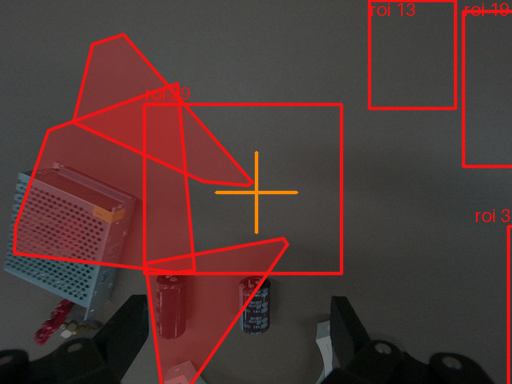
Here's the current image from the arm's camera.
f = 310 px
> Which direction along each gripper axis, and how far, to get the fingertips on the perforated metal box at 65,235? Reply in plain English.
To get to the perforated metal box at 65,235: 173 mm left, 13 mm up and 129 mm forward.
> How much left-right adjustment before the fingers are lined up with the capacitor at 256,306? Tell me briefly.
For the capacitor at 256,306: 8 mm right.
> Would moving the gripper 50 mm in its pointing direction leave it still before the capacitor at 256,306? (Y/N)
Y
